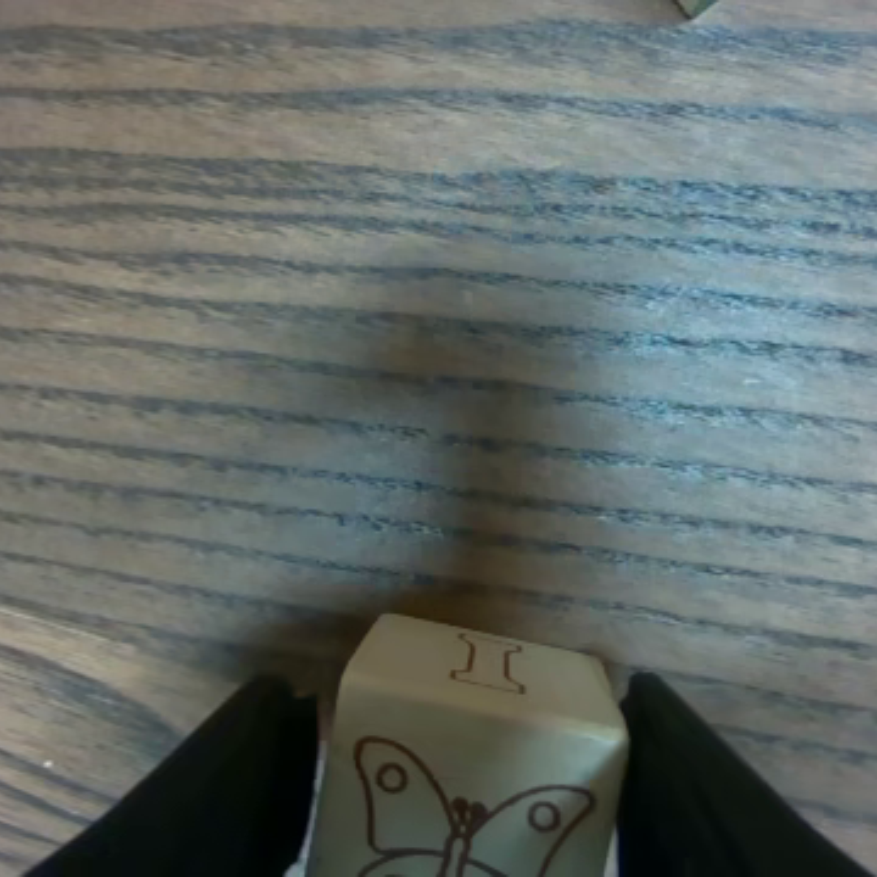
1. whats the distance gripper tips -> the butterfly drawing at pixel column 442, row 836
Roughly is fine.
2 centimeters
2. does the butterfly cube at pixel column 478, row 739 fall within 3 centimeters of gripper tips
yes
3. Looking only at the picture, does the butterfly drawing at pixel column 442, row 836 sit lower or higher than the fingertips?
lower
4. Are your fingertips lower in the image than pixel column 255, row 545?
yes
